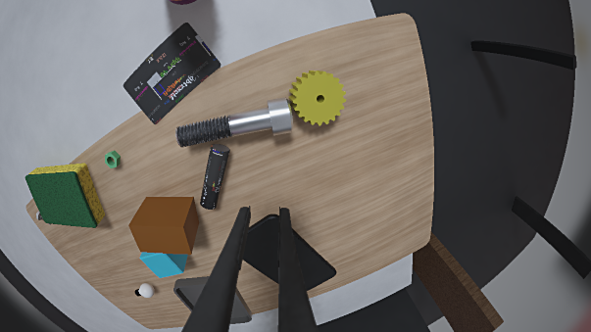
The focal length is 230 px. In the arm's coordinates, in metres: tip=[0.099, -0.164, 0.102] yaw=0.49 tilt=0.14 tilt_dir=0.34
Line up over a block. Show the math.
Block: at (166, 225)
Going straight down, the gripper lands at: (258, 148)
Error right in the picture ~ -0.090 m
Error up in the picture ~ -0.050 m
Picture right, in the arm's axes = (cos(yaw), sin(yaw)) = (cos(0.49), sin(0.49)) = (0.882, 0.471)
Picture up, in the arm's axes = (-sin(yaw), cos(yaw)) = (-0.471, 0.882)
Move = error right * picture right + error up * picture up = -0.090 * (0.882, 0.471) + (-0.050) * (-0.471, 0.882) = (-0.056, -0.086) m
New position = tip + move = (0.099, -0.164) + (-0.056, -0.086) = (0.043, -0.250) m
Length of the move = sqrt((-0.056)**2 + (-0.086)**2) = 0.103 m
Lined up before moving (within 0.02 m)? 0.103 >= 0.02, so no
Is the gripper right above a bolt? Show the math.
Bolt: at (239, 123)
Going straight down, the gripper lands at: (258, 148)
Error right in the picture ~ -0.016 m
Error up in the picture ~ 0.032 m
Picture right, in the arm's axes = (cos(yaw), sin(yaw)) = (cos(0.49), sin(0.49)) = (0.882, 0.471)
Picture up, in the arm's axes = (-sin(yaw), cos(yaw)) = (-0.471, 0.882)
Move = error right * picture right + error up * picture up = -0.016 * (0.882, 0.471) + 0.032 * (-0.471, 0.882) = (-0.029, 0.021) m
New position = tip + move = (0.099, -0.164) + (-0.029, 0.021) = (0.070, -0.143) m
Length of the move = sqrt((-0.029)**2 + 0.021**2) = 0.036 m
Lined up (within 0.02 m)? 0.036 >= 0.02, so no
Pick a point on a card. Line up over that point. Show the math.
Card: at (171, 72)
Going straight down, the gripper lands at: (258, 148)
Error right in the picture ~ -0.078 m
Error up in the picture ~ 0.078 m
Picture right, in the arm's axes = (cos(yaw), sin(yaw)) = (cos(0.49), sin(0.49)) = (0.882, 0.471)
Picture up, in the arm's axes = (-sin(yaw), cos(yaw)) = (-0.471, 0.882)
Move = error right * picture right + error up * picture up = -0.078 * (0.882, 0.471) + 0.078 * (-0.471, 0.882) = (-0.106, 0.032) m
New position = tip + move = (0.099, -0.164) + (-0.106, 0.032) = (-0.007, -0.132) m
Length of the move = sqrt((-0.106)**2 + 0.032**2) = 0.111 m
Lined up before moving (within 0.02 m)? 0.111 >= 0.02, so no
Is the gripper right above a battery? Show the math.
Battery: at (214, 175)
Going straight down, the gripper lands at: (258, 148)
Error right in the picture ~ -0.042 m
Error up in the picture ~ -0.017 m
Picture right, in the arm's axes = (cos(yaw), sin(yaw)) = (cos(0.49), sin(0.49)) = (0.882, 0.471)
Picture up, in the arm's axes = (-sin(yaw), cos(yaw)) = (-0.471, 0.882)
Move = error right * picture right + error up * picture up = -0.042 * (0.882, 0.471) + (-0.017) * (-0.471, 0.882) = (-0.029, -0.035) m
New position = tip + move = (0.099, -0.164) + (-0.029, -0.035) = (0.070, -0.199) m
Length of the move = sqrt((-0.029)**2 + (-0.035)**2) = 0.045 m
Lined up (within 0.02 m)? 0.045 >= 0.02, so no
